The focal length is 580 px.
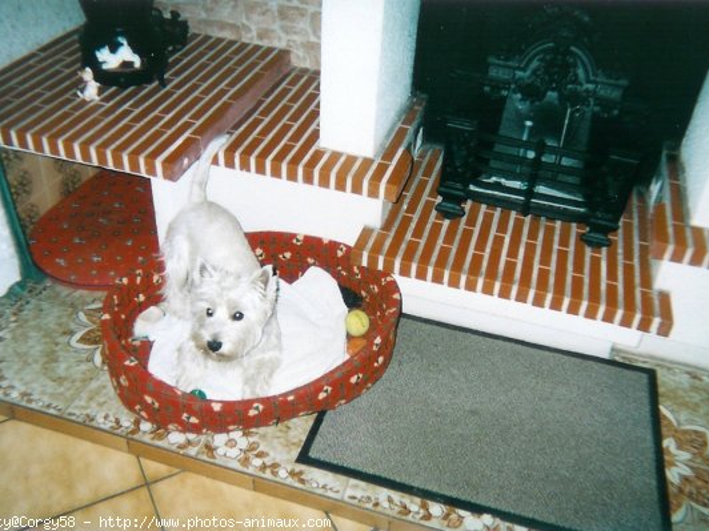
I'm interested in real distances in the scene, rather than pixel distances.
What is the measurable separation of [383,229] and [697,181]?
1590mm

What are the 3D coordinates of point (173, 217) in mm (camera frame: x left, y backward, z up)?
(1007, -3235, 267)

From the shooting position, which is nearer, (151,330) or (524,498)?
(524,498)

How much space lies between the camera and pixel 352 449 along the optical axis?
272 cm

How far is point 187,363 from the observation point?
282 centimetres

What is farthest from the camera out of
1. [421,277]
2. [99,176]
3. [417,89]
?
[99,176]

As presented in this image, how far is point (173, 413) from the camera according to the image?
2.50 meters

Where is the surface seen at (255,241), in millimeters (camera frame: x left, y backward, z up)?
(572, -3341, 138)

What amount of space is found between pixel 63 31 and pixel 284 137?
2.04 m

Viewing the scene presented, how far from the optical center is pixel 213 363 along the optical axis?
280 centimetres

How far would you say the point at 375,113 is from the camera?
9.80 ft

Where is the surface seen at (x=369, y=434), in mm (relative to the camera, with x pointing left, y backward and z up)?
(-74, -2799, -818)

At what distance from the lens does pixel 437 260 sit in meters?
3.02

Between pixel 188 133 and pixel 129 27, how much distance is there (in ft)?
2.35

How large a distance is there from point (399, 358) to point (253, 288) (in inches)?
42.1

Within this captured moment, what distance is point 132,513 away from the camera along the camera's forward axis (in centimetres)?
253

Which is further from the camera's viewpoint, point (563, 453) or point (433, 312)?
point (433, 312)

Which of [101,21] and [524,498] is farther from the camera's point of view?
[101,21]

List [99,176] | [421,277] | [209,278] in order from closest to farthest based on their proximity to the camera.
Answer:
[209,278]
[421,277]
[99,176]

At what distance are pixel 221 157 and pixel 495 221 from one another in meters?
1.56

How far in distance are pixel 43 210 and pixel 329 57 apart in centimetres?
234

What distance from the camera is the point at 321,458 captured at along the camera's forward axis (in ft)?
8.77

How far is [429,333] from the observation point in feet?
11.0
